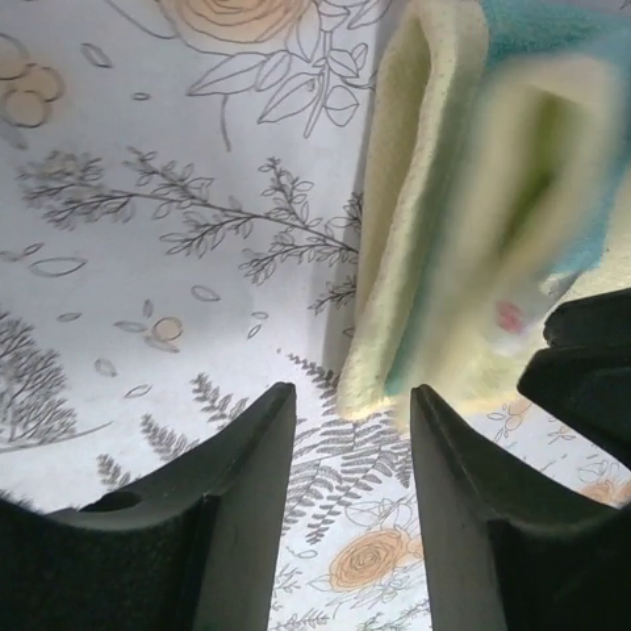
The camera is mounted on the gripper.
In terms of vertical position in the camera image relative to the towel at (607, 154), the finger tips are further down.
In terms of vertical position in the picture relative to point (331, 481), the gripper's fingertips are further up.
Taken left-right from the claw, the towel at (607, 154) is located 6.9 cm right.
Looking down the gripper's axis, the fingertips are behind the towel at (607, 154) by 5.2 cm.
